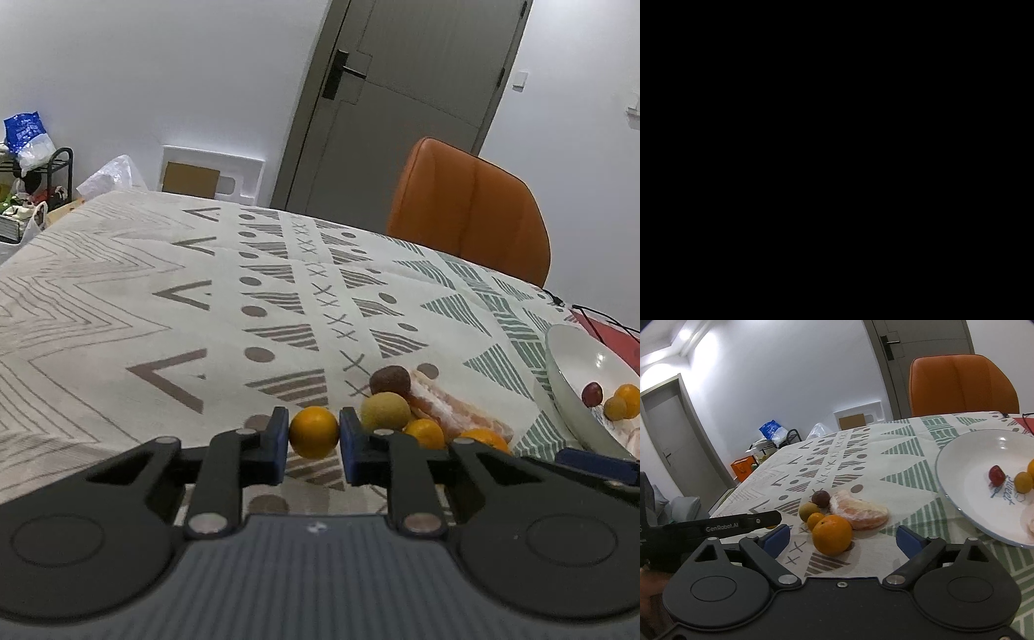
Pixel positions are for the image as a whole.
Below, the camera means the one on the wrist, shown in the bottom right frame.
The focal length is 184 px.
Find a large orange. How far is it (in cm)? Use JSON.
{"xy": [832, 534], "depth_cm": 16.9}
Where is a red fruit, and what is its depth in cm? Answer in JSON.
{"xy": [996, 474], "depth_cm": 15.3}
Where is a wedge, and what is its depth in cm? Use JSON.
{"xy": [859, 513], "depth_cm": 19.8}
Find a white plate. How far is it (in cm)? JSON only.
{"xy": [948, 477], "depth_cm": 17.3}
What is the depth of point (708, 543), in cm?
6.9
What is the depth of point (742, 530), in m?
0.15
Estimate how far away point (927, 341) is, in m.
1.04
